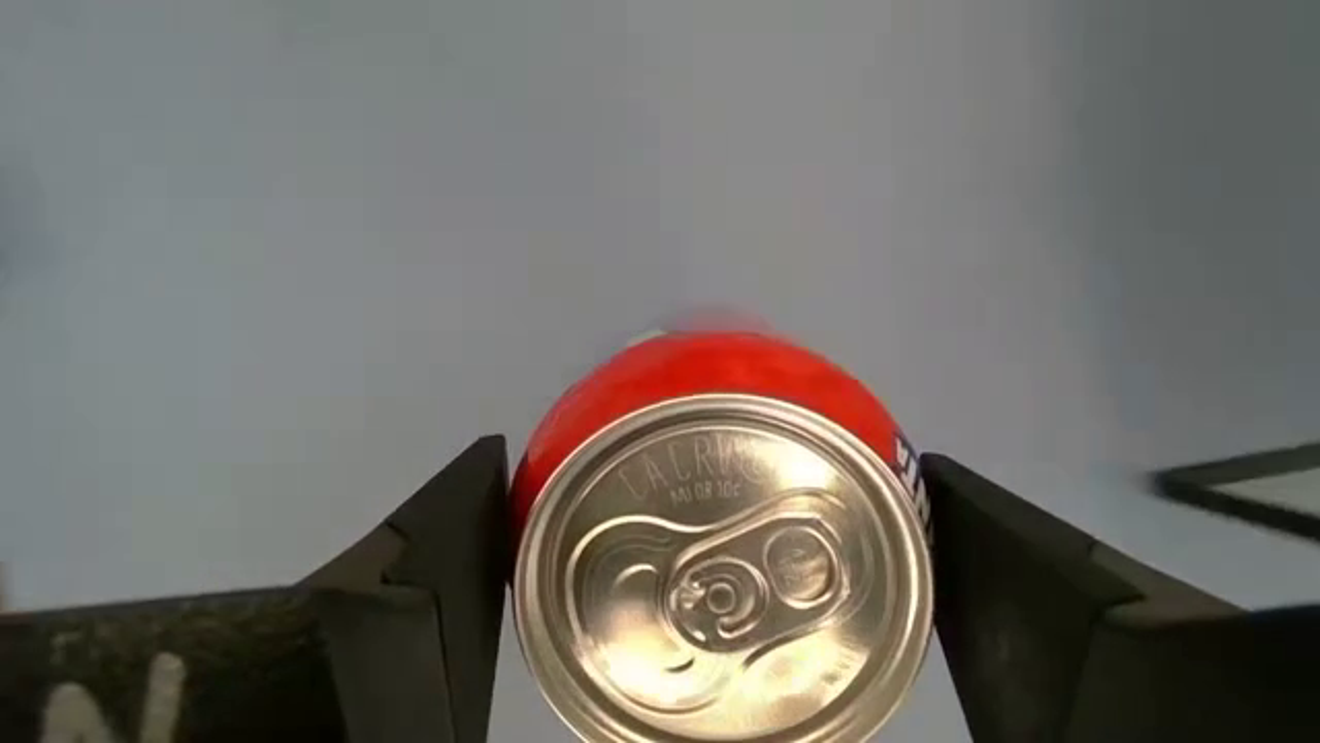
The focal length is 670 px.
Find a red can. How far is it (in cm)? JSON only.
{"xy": [727, 591], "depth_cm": 8.7}
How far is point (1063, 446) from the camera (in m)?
0.28
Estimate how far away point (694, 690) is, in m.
0.09
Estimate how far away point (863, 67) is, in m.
0.28
